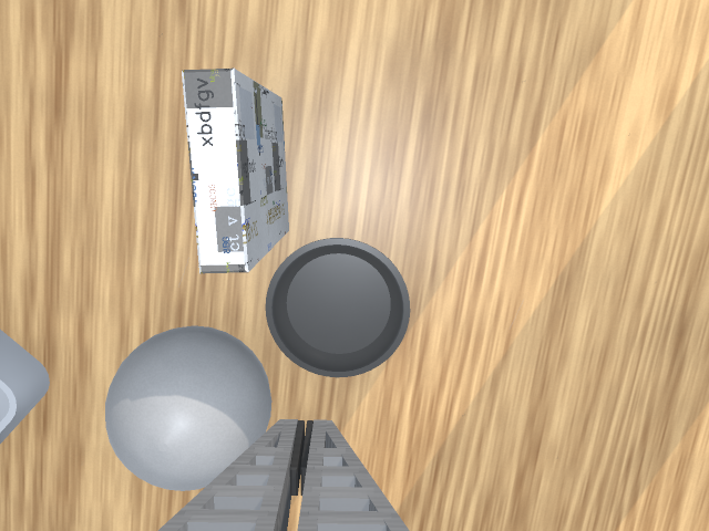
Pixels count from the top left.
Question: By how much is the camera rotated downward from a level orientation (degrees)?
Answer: approximately 78 deg

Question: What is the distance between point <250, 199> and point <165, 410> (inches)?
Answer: approximately 3.4 inches

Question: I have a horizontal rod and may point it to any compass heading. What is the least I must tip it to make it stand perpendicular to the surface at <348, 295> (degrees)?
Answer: approximately 90 deg

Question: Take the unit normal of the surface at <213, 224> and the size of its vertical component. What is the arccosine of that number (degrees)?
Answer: approximately 0 deg

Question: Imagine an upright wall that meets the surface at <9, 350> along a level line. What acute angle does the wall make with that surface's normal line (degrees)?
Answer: approximately 90 deg

